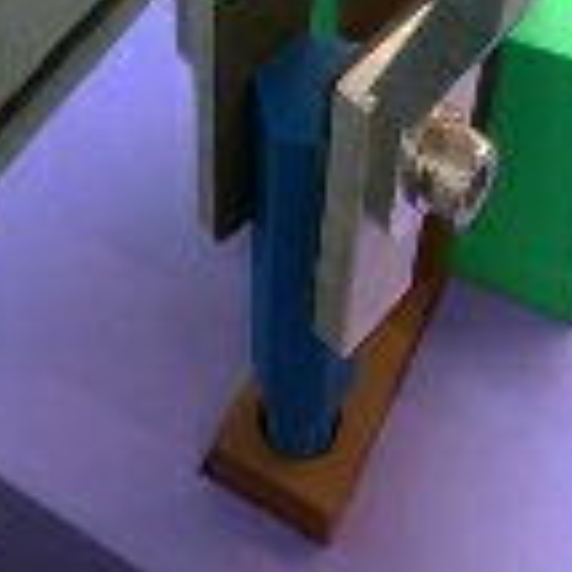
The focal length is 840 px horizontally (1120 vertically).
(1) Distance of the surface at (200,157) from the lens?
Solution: Relative to the camera, the surface at (200,157) sits at a depth of 14.7 centimetres.
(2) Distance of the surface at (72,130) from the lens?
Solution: Relative to the camera, the surface at (72,130) sits at a depth of 26.7 centimetres.
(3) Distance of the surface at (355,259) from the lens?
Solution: Relative to the camera, the surface at (355,259) sits at a depth of 13.5 centimetres.
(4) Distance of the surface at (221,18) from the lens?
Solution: Relative to the camera, the surface at (221,18) sits at a depth of 13.3 centimetres.
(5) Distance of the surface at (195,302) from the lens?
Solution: Relative to the camera, the surface at (195,302) sits at a depth of 22.5 centimetres.
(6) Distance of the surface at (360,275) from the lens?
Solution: Relative to the camera, the surface at (360,275) sits at a depth of 13.8 centimetres.
